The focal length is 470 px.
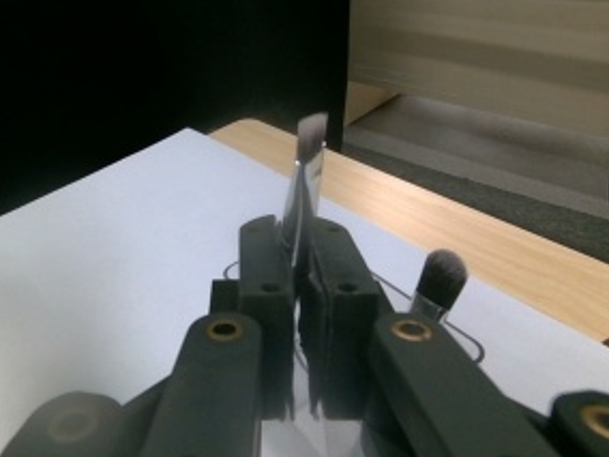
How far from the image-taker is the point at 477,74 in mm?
1432

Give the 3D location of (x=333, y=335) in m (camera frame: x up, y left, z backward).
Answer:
(-0.018, -0.005, -0.080)

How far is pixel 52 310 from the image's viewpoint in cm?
38.4

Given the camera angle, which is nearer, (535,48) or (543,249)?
(543,249)

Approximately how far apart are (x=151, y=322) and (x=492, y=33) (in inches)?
51.89

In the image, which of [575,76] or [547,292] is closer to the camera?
[547,292]

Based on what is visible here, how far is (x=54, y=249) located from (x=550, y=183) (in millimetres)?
1501

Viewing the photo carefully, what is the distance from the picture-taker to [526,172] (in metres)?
1.61

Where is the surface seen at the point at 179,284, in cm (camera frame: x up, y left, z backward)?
(-4.9, 11.0, -39.9)

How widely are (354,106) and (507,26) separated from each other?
0.71 m

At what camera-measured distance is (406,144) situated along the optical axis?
5.998ft

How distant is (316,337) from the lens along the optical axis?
0.09m

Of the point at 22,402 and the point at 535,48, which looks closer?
the point at 22,402

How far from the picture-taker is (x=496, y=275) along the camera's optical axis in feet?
1.35

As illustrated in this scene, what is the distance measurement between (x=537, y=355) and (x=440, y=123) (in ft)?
5.63

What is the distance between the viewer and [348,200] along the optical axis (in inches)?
20.12

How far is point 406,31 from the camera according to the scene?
1497 mm

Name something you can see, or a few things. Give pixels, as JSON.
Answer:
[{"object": "thin makeup brush", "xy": [305, 185]}]
